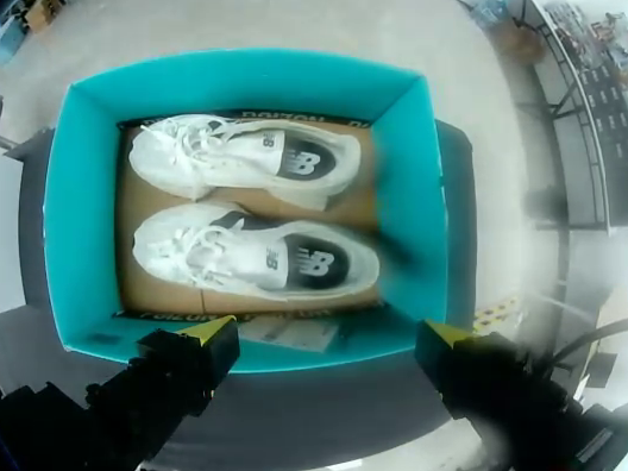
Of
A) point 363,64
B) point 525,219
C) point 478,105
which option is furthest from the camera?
point 525,219

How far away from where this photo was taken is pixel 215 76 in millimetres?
208

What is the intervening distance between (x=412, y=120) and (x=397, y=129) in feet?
0.105

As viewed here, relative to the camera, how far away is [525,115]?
1.487 metres

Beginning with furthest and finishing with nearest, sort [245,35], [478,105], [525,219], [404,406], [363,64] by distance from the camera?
[525,219] → [478,105] → [245,35] → [404,406] → [363,64]

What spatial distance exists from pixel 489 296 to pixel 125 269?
1.878 metres

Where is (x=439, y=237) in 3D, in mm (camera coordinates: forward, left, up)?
(225, -123, -2)

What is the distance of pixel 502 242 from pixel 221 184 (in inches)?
71.84

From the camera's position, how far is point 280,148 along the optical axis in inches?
9.67

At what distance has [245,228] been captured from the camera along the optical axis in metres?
0.246

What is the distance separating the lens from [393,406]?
38.3 centimetres

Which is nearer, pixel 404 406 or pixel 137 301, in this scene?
pixel 137 301

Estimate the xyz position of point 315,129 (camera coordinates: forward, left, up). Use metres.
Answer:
(0.255, -0.001, 0.115)

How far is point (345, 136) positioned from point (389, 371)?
0.379 m

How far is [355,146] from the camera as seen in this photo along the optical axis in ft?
0.755

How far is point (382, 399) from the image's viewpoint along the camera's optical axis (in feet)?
1.239

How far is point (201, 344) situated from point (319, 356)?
0.507 feet

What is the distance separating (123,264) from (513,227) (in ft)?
6.838

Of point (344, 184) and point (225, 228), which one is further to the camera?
point (344, 184)

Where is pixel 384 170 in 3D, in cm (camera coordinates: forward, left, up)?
(32.4, -9.6, 8.8)

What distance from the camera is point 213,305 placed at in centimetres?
31.6

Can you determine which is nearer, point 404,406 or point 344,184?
point 344,184

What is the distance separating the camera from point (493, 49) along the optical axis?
1.435 m
